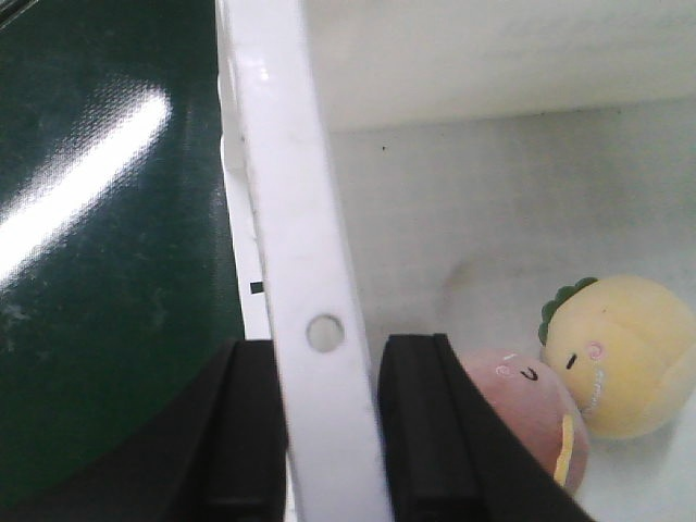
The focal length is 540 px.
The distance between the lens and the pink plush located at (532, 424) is 23 centimetres.
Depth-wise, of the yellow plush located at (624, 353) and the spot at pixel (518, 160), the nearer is the yellow plush located at (624, 353).
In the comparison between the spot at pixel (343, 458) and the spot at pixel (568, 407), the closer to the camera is the spot at pixel (343, 458).
